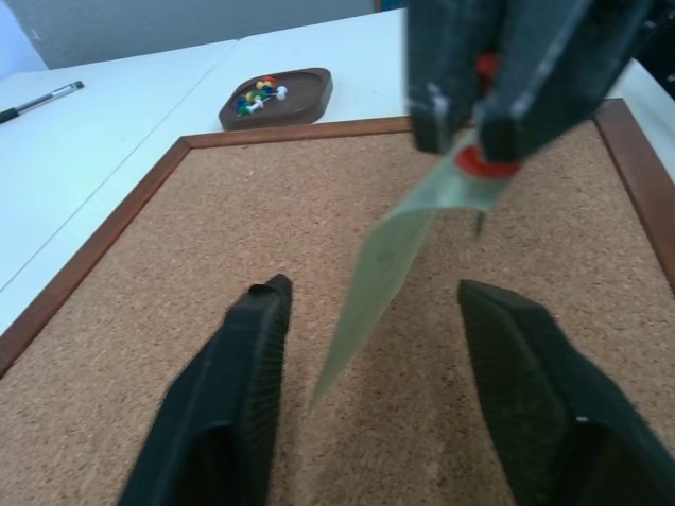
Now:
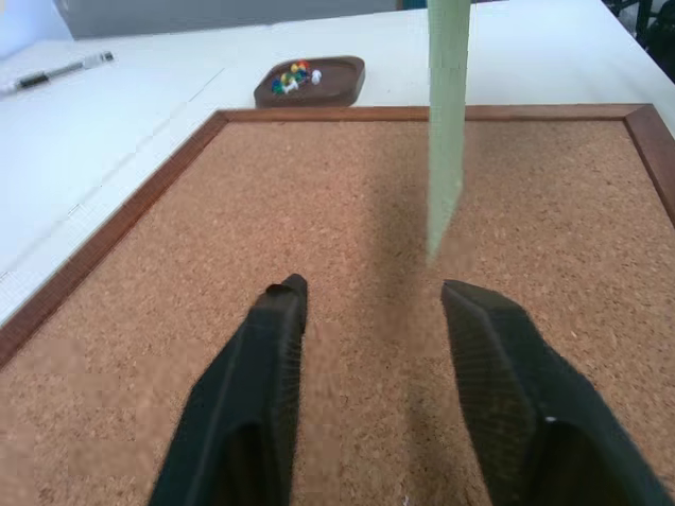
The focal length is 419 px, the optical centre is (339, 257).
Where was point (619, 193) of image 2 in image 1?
[589, 201]
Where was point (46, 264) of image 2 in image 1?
[5, 316]
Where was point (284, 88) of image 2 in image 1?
[249, 108]
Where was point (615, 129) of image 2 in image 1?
[584, 130]
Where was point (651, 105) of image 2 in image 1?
[621, 100]
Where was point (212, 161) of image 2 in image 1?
[174, 193]
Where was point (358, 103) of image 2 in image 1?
[323, 118]
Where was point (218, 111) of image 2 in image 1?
[181, 138]
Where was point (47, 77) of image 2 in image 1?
[17, 113]
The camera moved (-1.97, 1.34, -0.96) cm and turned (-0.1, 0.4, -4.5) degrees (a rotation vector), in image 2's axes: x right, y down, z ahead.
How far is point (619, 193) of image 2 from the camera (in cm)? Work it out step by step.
In image 1: (589, 201)
Lens distortion: small
Corrected for the turn = (589, 201) rotated by (0.1, -0.4, 4.5) degrees = (589, 220)
Parallax in x = 589 - 619 = -30 px
Pixels from centre = 589 - 339 = 250 px
Depth = (focal length * move right - pixels from centre * move ahead) / parallax = (419 * (-1.97) - 250 * (-0.96)) / (-30) = (-825.43 - (-240)) / (-30) = -585.43 / (-30) = 19.5 cm
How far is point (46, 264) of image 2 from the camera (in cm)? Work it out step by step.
In image 1: (5, 316)
Lens distortion: small
Corrected for the turn = (5, 316) rotated by (0.1, -0.4, 4.5) degrees = (-3, 289)
Parallax in x = -3 - 46 = -49 px
Pixels from centre = -3 - 339 = -342 px
Depth = (focal length * move right - pixels from centre * move ahead) / parallax = (419 * (-1.97) - (-342) * (-0.96)) / (-49) = (-825.43 - 328.32) / (-49) = -1153.75 / (-49) = 23.5 cm
